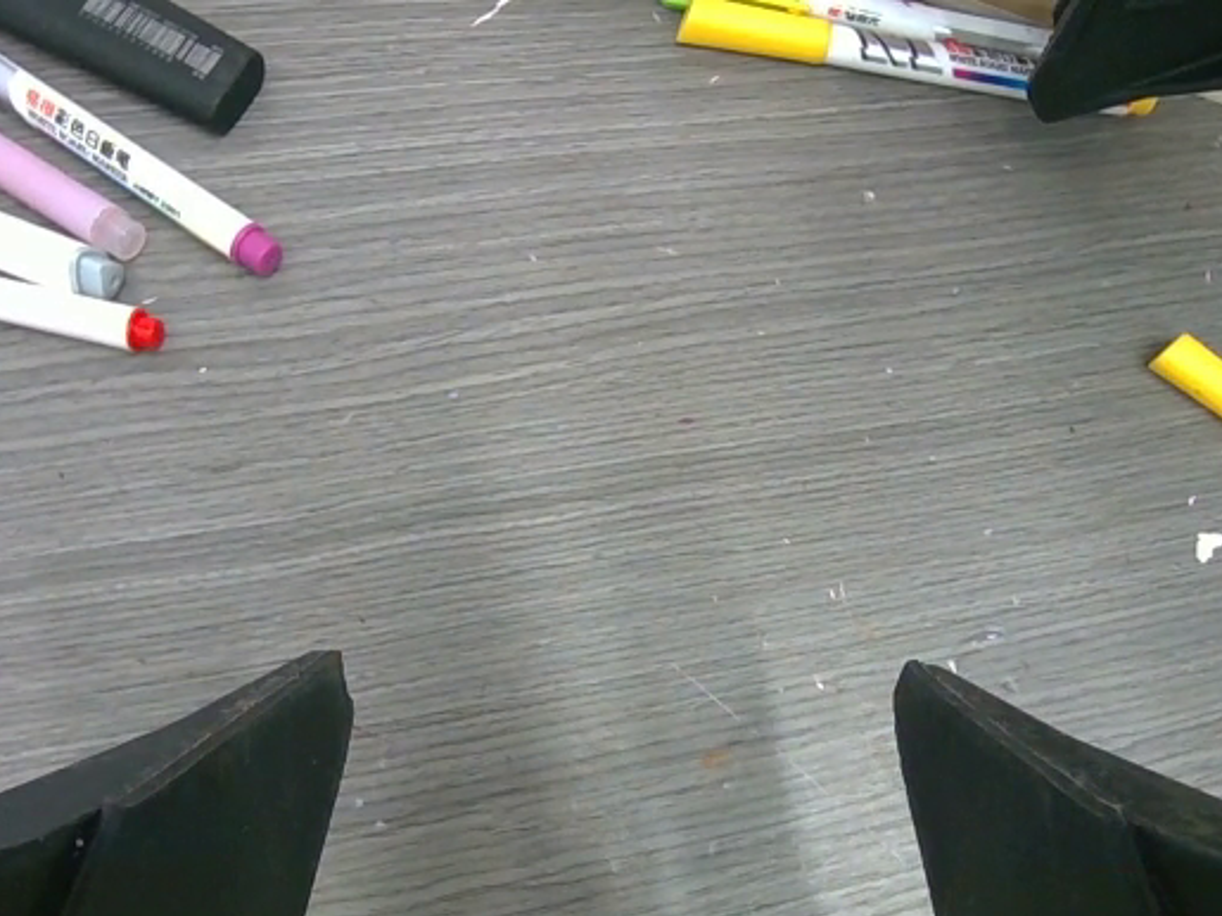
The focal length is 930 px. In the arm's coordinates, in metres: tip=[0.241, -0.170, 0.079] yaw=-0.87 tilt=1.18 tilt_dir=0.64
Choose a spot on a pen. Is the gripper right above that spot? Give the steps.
Pen: pixel (13, 247)
Spot straight below the gripper: (577, 728)
Error right in the image ≈ -0.134 m
Error up in the image ≈ 0.102 m
Image right, in the arm's axes = (cos(yaw), sin(yaw)) = (cos(-0.87), sin(-0.87)) = (0.645, -0.764)
Image up, in the arm's axes = (-sin(yaw), cos(yaw)) = (0.764, 0.645)
Move = error right × image right + error up × image up = -0.134 × (0.645, -0.764) + 0.102 × (0.764, 0.645) = (-0.009, 0.168) m
New position = tip + move = (0.241, -0.170) + (-0.009, 0.168) = (0.232, -0.002) m
Distance to move = √((-0.009)² + 0.168²) = 0.168 m
Lined up (within 0.02 m)? 0.168 ≥ 0.02, so no
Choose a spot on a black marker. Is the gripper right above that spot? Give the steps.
Black marker: pixel (155, 48)
Spot straight below the gripper: (577, 728)
Error right in the image ≈ -0.109 m
Error up in the image ≈ 0.156 m
Image right, in the arm's axes = (cos(yaw), sin(yaw)) = (cos(-0.87), sin(-0.87)) = (0.645, -0.764)
Image up, in the arm's axes = (-sin(yaw), cos(yaw)) = (0.764, 0.645)
Move = error right × image right + error up × image up = -0.109 × (0.645, -0.764) + 0.156 × (0.764, 0.645) = (0.049, 0.184) m
New position = tip + move = (0.241, -0.170) + (0.049, 0.184) = (0.290, 0.014) m
Distance to move = √(0.049² + 0.184²) = 0.190 m
Lined up (within 0.02 m)? 0.190 ≥ 0.02, so no
